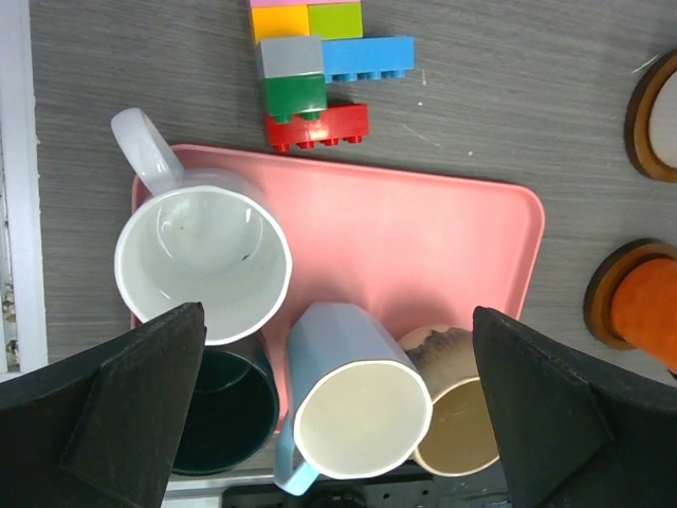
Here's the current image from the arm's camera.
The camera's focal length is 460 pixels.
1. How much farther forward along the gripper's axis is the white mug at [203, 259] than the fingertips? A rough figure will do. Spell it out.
Twelve centimetres.
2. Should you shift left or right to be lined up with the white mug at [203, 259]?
Left.
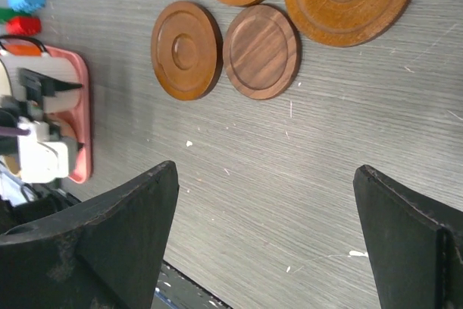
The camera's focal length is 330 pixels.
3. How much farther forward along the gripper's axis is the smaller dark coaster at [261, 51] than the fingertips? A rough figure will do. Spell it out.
Eighteen centimetres.
